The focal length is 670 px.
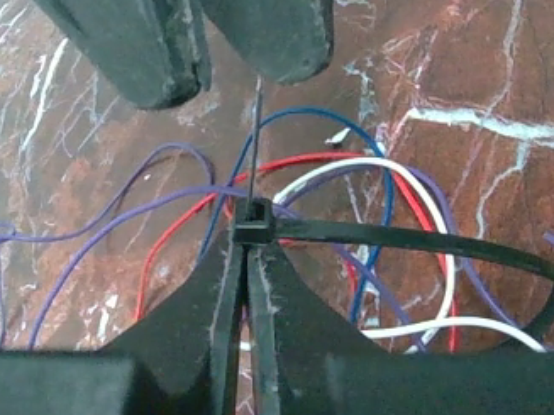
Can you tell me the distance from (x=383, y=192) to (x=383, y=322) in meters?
0.041

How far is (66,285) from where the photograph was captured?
0.975ft

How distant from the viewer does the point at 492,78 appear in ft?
0.653

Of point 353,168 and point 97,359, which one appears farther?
point 353,168

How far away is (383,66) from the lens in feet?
0.752

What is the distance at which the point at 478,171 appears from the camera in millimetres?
190

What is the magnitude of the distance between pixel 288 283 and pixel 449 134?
0.360 ft

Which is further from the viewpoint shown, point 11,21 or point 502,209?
point 11,21

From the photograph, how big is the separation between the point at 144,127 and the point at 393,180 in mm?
146

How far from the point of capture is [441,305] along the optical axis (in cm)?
18.1

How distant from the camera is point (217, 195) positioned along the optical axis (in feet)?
0.839

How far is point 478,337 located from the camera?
0.562ft

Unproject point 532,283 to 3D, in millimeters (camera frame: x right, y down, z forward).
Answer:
(63, 19, 168)

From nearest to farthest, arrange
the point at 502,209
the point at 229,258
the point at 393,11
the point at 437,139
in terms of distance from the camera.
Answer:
1. the point at 229,258
2. the point at 502,209
3. the point at 437,139
4. the point at 393,11

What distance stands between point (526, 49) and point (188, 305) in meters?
0.144

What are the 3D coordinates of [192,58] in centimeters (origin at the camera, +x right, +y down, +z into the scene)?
(-1.2, -2.2, 9.4)

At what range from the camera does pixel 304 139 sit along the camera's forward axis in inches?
9.44
